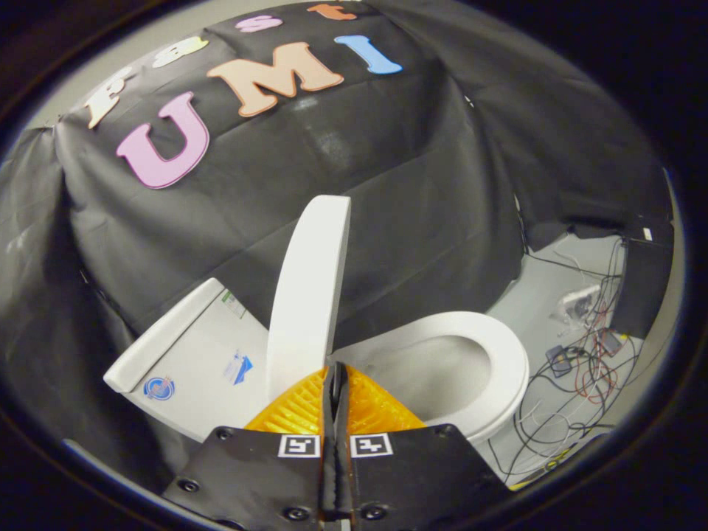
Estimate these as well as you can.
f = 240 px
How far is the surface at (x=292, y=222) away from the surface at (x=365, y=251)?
23.5 cm
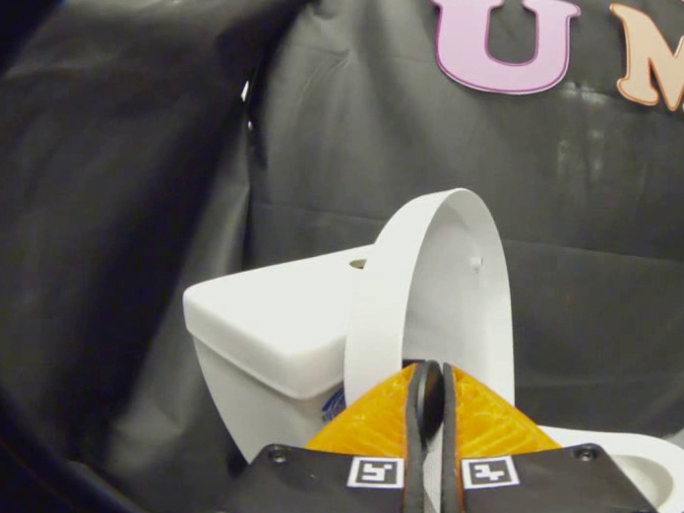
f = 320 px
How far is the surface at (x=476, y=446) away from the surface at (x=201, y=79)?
56.8 cm
